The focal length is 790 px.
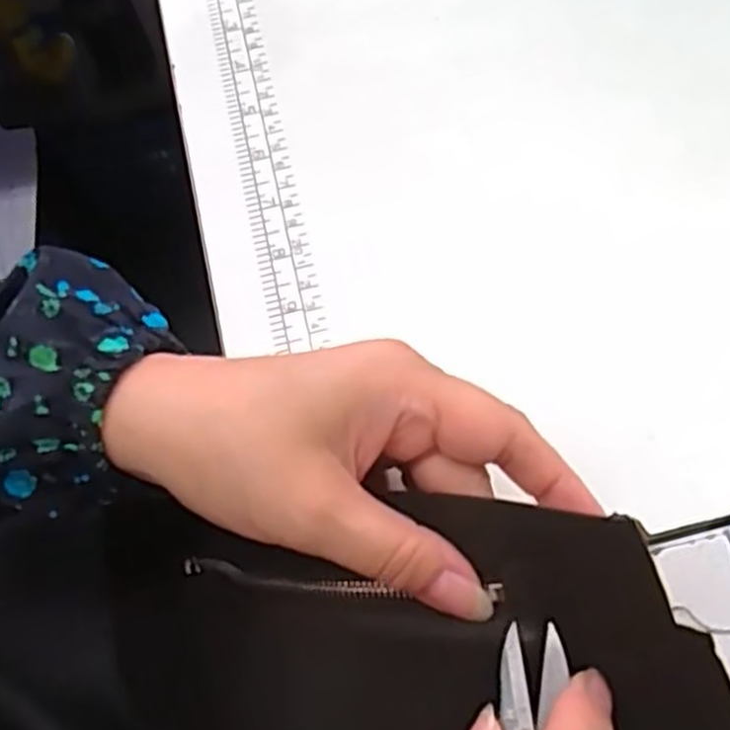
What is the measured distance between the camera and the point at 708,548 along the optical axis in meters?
0.295

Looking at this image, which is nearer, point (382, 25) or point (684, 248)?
point (382, 25)

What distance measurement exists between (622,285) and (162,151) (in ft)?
2.459

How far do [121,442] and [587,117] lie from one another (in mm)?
315

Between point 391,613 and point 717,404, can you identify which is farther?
point 717,404

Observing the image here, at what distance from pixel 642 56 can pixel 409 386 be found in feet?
0.895

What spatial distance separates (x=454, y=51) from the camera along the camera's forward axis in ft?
1.365

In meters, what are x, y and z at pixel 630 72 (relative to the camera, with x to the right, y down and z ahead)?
(0.146, -0.160, 0.414)

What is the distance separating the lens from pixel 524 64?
0.419 metres

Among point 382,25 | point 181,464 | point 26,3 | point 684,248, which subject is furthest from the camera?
point 26,3

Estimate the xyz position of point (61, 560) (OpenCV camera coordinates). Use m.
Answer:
(-0.149, 0.094, 0.401)

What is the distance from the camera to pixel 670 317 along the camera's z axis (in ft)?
1.491

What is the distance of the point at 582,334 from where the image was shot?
47.0cm

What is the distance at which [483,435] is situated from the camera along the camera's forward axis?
251 millimetres

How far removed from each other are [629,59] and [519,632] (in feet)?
1.011

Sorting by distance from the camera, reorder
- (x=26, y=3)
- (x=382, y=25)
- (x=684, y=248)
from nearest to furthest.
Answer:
1. (x=382, y=25)
2. (x=684, y=248)
3. (x=26, y=3)

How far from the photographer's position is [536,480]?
25.7 cm

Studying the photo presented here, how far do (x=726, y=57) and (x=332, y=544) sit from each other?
33.5 centimetres

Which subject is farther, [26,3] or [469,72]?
[26,3]

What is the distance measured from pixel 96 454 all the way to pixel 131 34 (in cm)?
74.4

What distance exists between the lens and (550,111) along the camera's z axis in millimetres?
434

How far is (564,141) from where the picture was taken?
1.448 feet

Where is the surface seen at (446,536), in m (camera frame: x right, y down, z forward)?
(0.025, 0.052, 0.255)
